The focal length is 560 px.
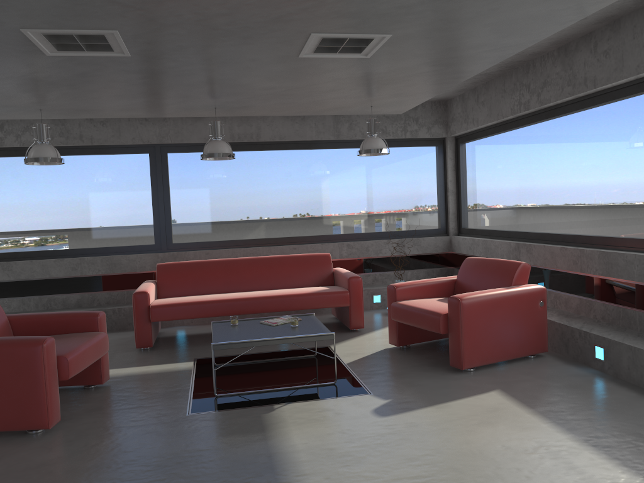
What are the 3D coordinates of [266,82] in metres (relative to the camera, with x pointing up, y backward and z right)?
(1.45, -5.08, -0.51)

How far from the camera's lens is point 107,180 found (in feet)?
25.0

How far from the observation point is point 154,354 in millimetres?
5972

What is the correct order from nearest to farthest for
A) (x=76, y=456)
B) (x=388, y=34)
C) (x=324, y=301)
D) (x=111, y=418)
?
(x=76, y=456), (x=388, y=34), (x=111, y=418), (x=324, y=301)

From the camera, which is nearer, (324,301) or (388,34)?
(388,34)

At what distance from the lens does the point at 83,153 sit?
7501mm

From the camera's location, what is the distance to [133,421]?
159 inches

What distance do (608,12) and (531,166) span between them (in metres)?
2.19

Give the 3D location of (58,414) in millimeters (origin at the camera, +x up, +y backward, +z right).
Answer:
(-1235, -3975, -1876)

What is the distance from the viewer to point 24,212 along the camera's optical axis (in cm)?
745

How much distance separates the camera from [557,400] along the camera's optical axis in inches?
160

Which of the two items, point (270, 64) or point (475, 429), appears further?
point (270, 64)

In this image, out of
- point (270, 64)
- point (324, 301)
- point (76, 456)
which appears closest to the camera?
point (76, 456)

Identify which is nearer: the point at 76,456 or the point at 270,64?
the point at 76,456

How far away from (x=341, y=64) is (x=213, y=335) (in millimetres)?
2527

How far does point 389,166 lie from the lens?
27.5 ft

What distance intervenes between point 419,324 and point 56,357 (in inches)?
119

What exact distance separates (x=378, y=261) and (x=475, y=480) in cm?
540

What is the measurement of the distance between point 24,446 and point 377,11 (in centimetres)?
359

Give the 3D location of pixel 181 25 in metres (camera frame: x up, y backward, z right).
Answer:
(1.33, -3.44, -0.87)

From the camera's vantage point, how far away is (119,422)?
158 inches

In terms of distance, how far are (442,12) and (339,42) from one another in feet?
2.84

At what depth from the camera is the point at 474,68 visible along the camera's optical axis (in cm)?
489
